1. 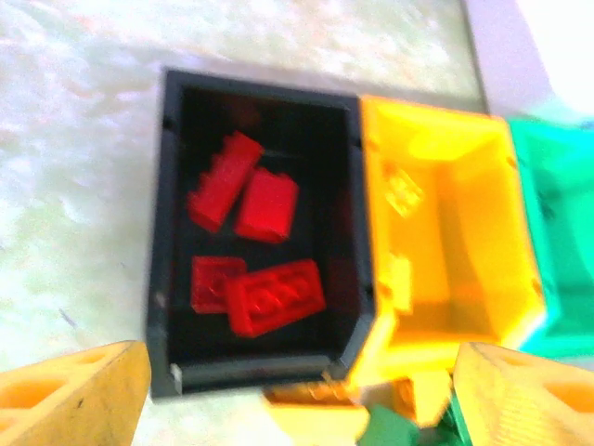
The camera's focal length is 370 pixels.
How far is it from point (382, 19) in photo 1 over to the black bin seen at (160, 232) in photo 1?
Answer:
Around 31.7 centimetres.
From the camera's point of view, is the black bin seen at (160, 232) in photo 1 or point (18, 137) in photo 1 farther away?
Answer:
Point (18, 137) in photo 1.
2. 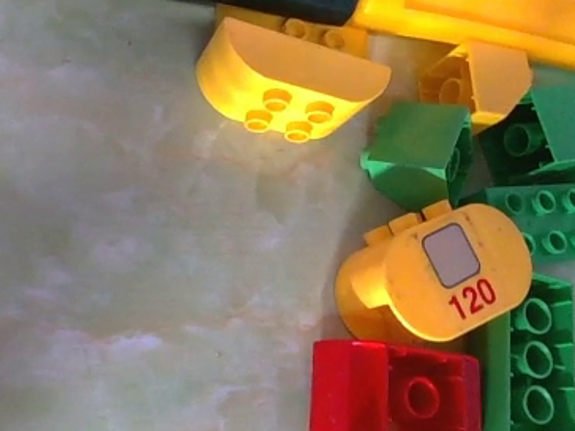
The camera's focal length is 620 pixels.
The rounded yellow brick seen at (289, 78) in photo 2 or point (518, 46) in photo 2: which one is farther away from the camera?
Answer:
Point (518, 46) in photo 2.
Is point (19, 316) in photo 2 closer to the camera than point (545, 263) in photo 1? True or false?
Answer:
True.
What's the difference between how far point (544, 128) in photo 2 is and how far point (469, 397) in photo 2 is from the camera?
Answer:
Around 4.0 centimetres.
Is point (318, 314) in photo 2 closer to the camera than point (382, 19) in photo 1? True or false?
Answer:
True.
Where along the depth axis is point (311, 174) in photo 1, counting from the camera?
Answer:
Around 29.1 centimetres.
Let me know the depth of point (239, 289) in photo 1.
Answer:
Around 21.5 centimetres.
